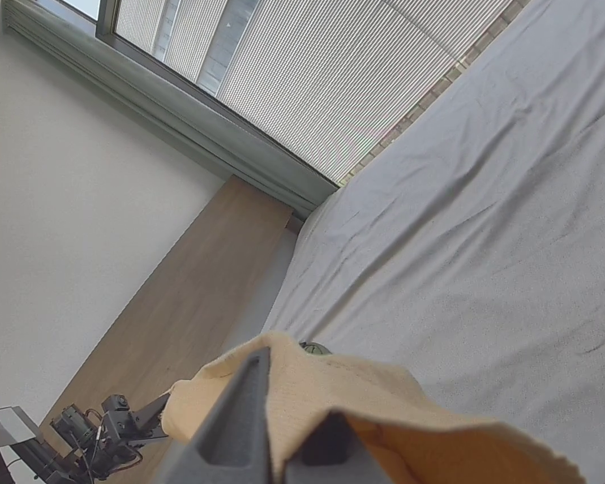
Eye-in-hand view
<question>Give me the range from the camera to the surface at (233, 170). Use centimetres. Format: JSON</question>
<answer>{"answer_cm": 149.5}</answer>
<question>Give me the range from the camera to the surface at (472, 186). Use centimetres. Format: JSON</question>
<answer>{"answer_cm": 54.6}</answer>
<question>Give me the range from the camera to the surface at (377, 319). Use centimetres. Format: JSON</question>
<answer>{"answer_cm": 59.4}</answer>
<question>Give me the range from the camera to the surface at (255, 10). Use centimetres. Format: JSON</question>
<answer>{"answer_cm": 101.2}</answer>
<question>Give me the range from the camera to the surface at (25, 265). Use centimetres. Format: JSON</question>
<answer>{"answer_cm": 86.0}</answer>
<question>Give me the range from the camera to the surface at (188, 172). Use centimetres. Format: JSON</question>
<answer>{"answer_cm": 150.3}</answer>
